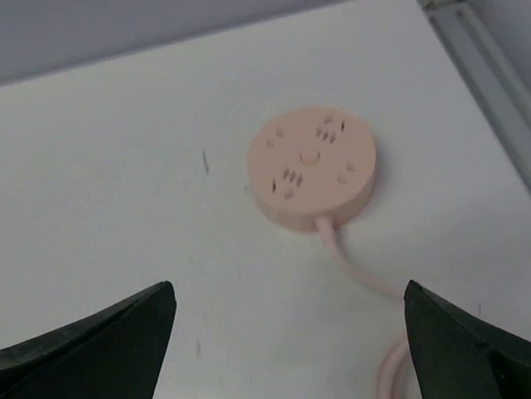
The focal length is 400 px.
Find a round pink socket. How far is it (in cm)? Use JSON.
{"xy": [311, 159], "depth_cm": 28.9}
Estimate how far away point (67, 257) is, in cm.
30.3
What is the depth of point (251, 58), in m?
0.375
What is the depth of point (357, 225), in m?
0.293
